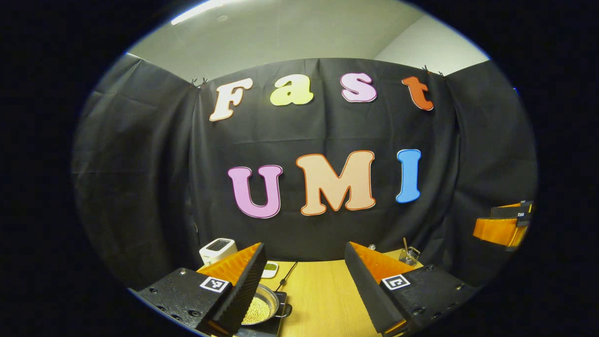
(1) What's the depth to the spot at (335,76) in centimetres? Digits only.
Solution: 70.6
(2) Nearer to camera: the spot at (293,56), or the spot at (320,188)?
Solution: spot at (320,188)
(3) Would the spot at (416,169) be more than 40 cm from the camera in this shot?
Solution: yes
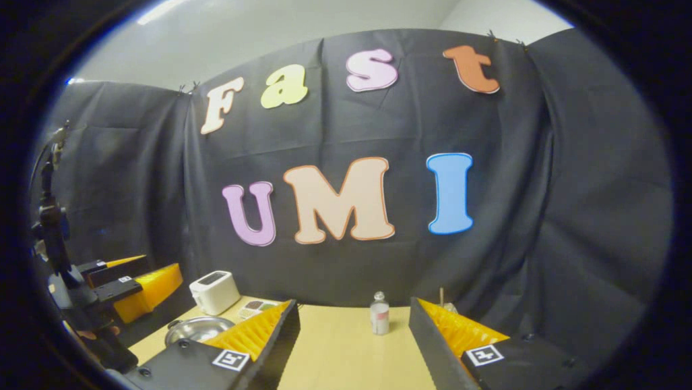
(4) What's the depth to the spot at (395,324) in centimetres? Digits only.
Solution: 62.1
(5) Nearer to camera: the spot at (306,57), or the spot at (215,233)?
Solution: spot at (306,57)
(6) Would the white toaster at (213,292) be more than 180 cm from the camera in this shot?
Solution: no
